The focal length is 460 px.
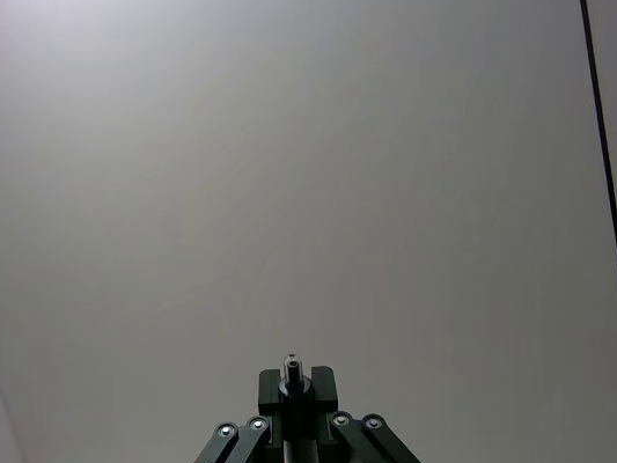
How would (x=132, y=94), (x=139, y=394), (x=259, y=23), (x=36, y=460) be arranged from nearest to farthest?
(x=259, y=23), (x=132, y=94), (x=139, y=394), (x=36, y=460)

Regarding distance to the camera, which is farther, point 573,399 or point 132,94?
point 132,94

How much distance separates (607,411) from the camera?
432mm

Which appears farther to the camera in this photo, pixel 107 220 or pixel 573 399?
pixel 107 220

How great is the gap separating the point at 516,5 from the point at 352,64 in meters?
0.147

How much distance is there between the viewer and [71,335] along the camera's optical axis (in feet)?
2.296

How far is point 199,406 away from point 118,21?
1.700ft

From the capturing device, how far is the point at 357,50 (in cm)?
45.1

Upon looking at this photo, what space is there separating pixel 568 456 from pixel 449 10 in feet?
1.439

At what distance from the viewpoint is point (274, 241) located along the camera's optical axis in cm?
52.9

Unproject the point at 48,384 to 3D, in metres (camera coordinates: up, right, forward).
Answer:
(-0.264, -0.448, 0.749)

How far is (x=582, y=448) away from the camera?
44.6 centimetres

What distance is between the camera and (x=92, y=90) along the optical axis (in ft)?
1.934

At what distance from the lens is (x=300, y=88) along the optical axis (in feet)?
1.581

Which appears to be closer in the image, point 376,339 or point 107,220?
point 376,339

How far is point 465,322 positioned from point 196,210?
336 mm

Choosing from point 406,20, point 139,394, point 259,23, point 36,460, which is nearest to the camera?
point 406,20

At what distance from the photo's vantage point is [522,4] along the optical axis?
39.0cm

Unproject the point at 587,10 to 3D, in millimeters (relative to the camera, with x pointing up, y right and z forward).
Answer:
(175, 221, 377)

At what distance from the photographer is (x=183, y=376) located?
62.6cm

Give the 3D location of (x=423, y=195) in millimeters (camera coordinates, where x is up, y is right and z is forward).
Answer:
(36, 112, 455)

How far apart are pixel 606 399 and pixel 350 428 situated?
0.400 metres

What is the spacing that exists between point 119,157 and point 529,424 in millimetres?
570
